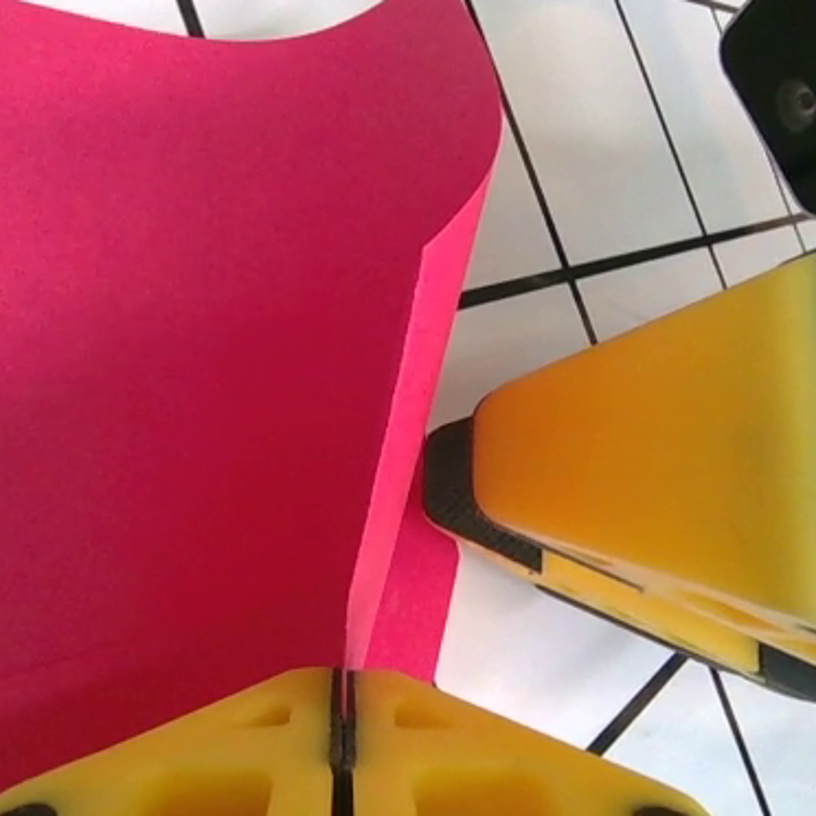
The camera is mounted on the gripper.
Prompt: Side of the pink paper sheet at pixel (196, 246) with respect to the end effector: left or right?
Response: Left.

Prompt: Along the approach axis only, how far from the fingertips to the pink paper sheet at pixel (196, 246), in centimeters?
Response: 7.0 cm.

